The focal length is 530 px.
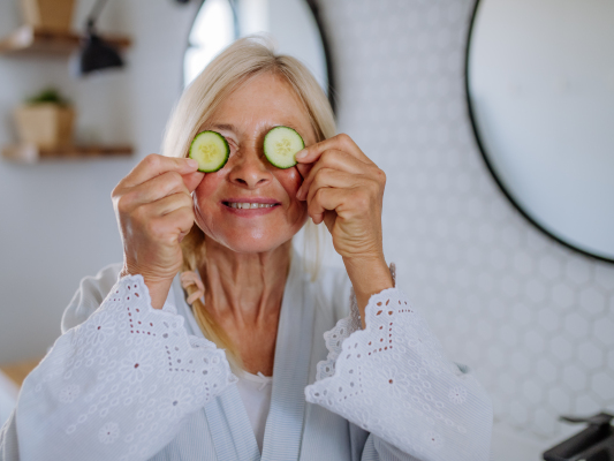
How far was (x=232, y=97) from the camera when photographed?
1171mm

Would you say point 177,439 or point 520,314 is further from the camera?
point 520,314

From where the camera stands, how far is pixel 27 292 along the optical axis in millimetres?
3086

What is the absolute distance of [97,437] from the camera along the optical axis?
921 mm

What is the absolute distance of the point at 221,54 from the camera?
1.21 meters

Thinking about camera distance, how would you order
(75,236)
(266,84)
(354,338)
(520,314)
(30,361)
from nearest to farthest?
(354,338) < (266,84) < (520,314) < (30,361) < (75,236)

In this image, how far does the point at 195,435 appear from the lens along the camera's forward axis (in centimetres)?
111

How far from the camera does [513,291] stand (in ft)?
4.86

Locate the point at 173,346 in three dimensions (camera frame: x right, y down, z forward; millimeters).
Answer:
(-241, 209, 970)

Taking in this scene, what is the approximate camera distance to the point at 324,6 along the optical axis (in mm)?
1939

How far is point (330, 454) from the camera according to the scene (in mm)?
1116

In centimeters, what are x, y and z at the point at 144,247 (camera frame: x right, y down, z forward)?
(-29, 3, 97)

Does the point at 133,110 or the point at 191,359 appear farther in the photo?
the point at 133,110

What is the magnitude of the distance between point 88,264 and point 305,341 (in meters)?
2.45

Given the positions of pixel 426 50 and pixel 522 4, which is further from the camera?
pixel 426 50

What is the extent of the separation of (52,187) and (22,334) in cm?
86

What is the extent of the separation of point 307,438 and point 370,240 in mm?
433

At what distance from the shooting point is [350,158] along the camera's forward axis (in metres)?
1.05

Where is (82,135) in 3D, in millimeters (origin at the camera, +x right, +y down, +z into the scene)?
(-1347, -571, 3235)

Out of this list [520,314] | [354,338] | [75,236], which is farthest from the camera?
[75,236]

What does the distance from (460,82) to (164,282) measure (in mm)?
1041

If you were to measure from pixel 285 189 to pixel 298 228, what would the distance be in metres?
0.12

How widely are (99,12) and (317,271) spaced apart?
2.56 meters
